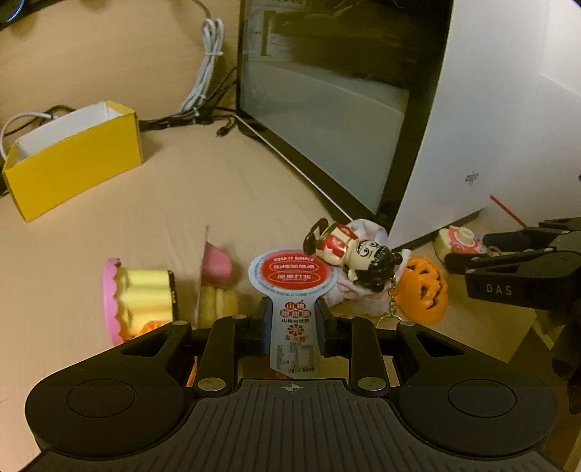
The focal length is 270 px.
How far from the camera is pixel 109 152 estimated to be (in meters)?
0.269

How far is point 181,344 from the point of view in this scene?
0.257 ft

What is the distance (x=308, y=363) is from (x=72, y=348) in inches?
6.48

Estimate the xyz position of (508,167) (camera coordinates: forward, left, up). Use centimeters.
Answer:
(24.8, -26.8, 9.1)

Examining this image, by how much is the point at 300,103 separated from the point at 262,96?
105 mm

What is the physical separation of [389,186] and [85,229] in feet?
0.943

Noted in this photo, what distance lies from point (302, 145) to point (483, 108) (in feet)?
0.622

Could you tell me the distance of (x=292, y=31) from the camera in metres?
0.228

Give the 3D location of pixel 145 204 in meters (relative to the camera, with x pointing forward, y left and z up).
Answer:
(0.257, 0.157, 0.038)

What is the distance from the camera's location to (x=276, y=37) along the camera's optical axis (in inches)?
10.19

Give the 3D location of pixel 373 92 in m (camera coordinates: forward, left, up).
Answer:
(0.170, -0.058, 0.108)

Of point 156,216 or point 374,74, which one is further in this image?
point 156,216

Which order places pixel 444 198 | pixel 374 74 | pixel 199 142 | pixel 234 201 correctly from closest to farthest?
pixel 374 74
pixel 444 198
pixel 234 201
pixel 199 142

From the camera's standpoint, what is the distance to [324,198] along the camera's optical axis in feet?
0.963

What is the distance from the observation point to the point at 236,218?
0.833 ft

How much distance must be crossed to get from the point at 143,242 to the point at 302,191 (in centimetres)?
17.6

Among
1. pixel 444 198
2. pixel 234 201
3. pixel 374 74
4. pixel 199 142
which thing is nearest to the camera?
pixel 374 74

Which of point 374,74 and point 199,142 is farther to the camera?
point 199,142

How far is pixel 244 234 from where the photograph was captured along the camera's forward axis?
9.38 inches

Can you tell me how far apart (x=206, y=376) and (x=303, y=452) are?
3.4cm

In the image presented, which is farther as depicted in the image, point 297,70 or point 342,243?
point 297,70

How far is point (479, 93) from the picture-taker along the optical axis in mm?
145

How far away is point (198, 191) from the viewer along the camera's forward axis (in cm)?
28.4
